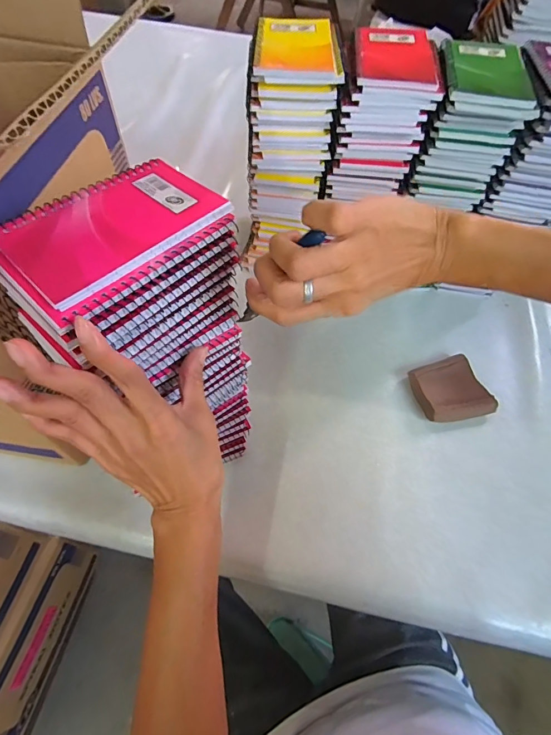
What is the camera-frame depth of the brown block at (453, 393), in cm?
51.4
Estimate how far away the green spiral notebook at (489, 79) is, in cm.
41.8
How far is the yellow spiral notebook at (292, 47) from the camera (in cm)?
42.3
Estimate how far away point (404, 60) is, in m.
0.418
